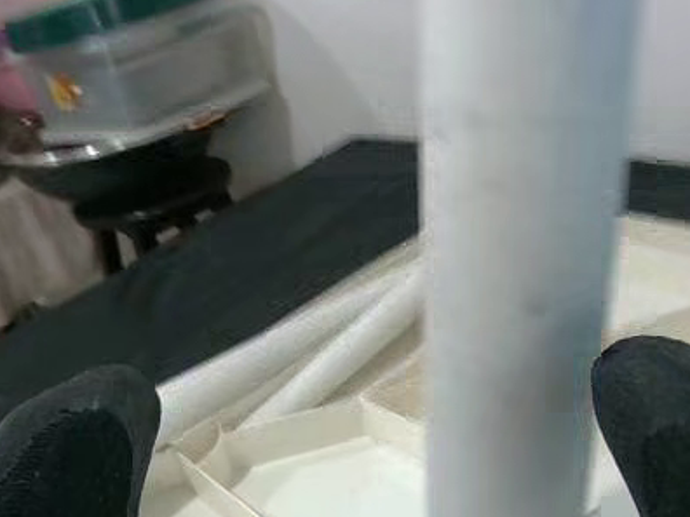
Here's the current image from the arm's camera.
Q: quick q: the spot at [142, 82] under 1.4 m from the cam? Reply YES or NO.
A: YES
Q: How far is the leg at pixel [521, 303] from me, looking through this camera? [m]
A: 0.101 m
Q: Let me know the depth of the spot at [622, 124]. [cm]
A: 9.9 cm
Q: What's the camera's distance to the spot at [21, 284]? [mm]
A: 1131 mm
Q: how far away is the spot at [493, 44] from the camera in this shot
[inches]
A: 3.6 in
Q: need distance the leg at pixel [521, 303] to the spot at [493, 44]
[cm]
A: 3.5 cm
